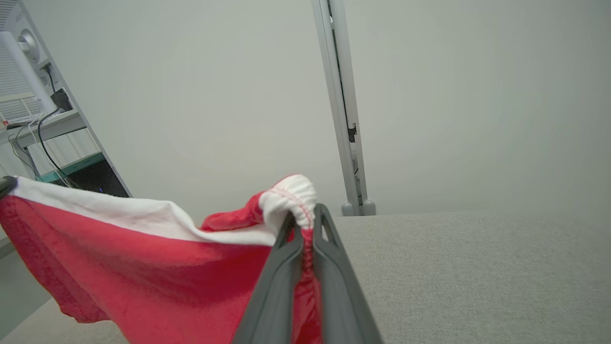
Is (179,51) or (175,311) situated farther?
(179,51)

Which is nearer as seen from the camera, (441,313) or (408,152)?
(441,313)

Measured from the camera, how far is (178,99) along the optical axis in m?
0.75

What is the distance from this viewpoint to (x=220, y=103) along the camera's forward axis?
725 mm

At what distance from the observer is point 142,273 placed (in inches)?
5.68

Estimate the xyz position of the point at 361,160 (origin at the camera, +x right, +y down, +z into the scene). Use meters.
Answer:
(0.168, -0.030, 0.698)

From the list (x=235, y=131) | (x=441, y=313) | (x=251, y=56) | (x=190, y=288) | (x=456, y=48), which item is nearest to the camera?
(x=190, y=288)

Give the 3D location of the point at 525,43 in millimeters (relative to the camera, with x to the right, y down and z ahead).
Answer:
(467, -269, 476)

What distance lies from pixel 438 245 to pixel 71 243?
428 millimetres

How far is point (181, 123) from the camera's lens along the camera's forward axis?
791 mm

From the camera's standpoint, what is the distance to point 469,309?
264 millimetres

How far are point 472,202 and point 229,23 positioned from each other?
32.51 inches

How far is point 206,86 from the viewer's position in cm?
71.0

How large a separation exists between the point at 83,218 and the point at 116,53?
2.777ft

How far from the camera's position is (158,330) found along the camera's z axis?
0.15 m

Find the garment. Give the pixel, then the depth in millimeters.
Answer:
(142, 267), 139 millimeters

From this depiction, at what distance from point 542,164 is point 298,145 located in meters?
0.63

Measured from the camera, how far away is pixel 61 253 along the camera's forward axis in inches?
6.15
